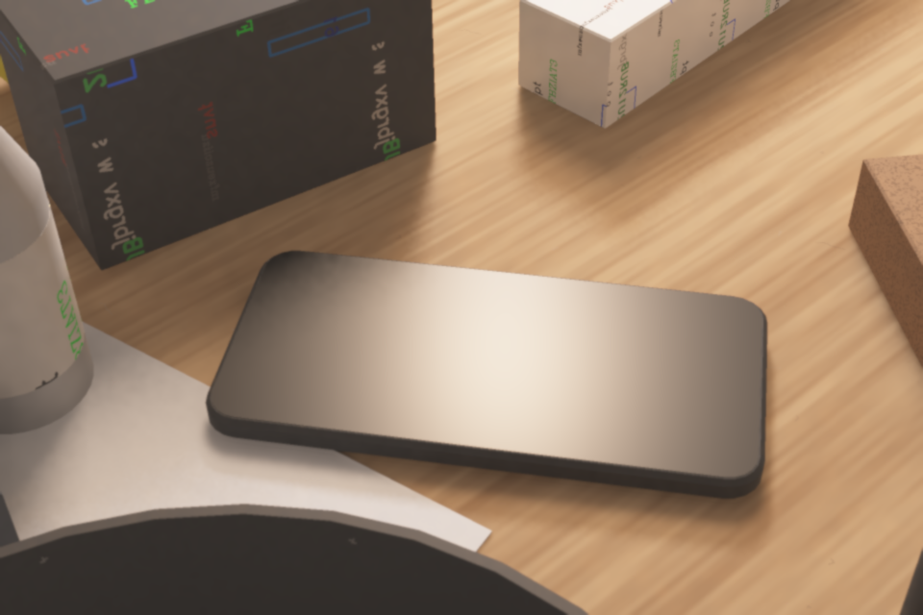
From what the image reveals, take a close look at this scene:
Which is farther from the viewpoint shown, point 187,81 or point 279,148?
point 279,148

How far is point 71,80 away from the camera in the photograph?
406 millimetres

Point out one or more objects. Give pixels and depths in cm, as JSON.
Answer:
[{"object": "phone", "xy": [500, 373], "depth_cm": 40.4}]

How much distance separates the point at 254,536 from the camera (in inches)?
12.68

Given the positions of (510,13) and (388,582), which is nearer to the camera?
(388,582)

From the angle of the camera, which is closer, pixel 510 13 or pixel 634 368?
pixel 634 368

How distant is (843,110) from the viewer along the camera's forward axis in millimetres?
514

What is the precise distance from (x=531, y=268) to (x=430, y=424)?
3.26 inches

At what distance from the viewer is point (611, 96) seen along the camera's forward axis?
499mm

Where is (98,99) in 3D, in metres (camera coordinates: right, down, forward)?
(-0.109, -0.062, 0.415)

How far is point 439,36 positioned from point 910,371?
0.780ft

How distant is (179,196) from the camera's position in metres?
0.453

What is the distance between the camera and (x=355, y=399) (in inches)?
15.65

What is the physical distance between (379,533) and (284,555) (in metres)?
0.024

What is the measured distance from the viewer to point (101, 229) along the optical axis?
44.3cm

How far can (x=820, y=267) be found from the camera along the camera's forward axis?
450mm

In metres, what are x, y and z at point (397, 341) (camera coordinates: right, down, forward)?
(-0.019, 0.010, 0.415)
